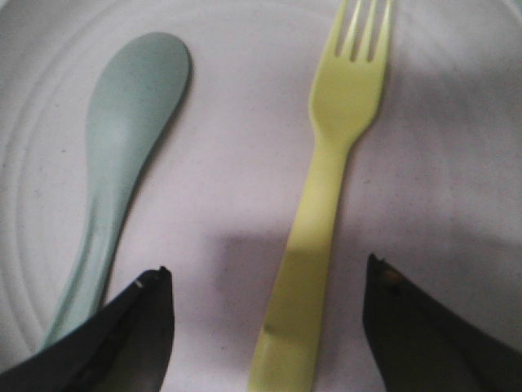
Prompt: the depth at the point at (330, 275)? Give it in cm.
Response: About 15.1 centimetres.

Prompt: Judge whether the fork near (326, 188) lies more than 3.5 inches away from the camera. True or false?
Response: true

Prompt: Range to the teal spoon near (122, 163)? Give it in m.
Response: I'd estimate 0.151 metres.

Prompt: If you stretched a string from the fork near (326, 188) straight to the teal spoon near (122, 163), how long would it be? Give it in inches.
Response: Around 3.0 inches, point to point.

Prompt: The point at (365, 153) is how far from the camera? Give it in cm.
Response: About 15.3 centimetres.

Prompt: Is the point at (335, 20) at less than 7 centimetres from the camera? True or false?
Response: false

